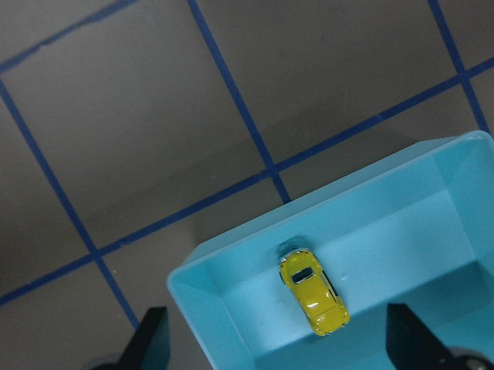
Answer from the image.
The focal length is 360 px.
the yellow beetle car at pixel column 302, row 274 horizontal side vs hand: Right
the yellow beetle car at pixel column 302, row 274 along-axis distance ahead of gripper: 23.9 cm
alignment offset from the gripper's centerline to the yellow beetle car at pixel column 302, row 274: 4.9 cm to the right; 7.0 cm down
